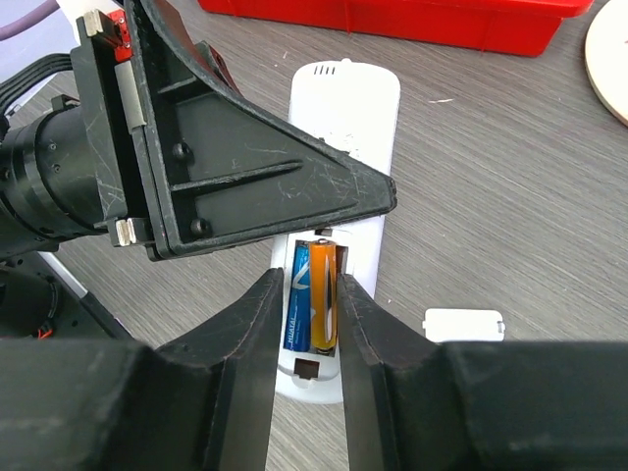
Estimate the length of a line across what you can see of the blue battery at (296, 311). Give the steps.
Real span ≈ 4.1 cm
Opposite edges: (296, 350), (298, 244)
Apparent span = √((298 − 296)² + (350 − 244)²) = 106 px
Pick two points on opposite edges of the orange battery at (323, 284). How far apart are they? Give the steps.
Real span ≈ 4.3 cm
Opposite edges: (323, 239), (324, 352)
Apparent span = √((324 − 323)² + (352 − 239)²) = 113 px
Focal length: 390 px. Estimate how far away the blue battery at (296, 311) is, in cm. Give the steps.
Distance from the camera = focal length × real span / apparent span = 390 × 4.1 / 106 = 15.1 cm
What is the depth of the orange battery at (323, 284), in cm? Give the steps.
Distance from the camera = focal length × real span / apparent span = 390 × 4.3 / 113 = 14.8 cm
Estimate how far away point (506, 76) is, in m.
0.39
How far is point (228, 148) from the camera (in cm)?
14.7
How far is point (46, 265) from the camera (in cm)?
38.8
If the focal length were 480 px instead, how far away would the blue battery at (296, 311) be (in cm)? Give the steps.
Distance from the camera = focal length × real span / apparent span = 480 × 4.1 / 106 = 18.6 cm
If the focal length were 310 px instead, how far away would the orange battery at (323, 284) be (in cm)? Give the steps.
Distance from the camera = focal length × real span / apparent span = 310 × 4.3 / 113 = 11.8 cm
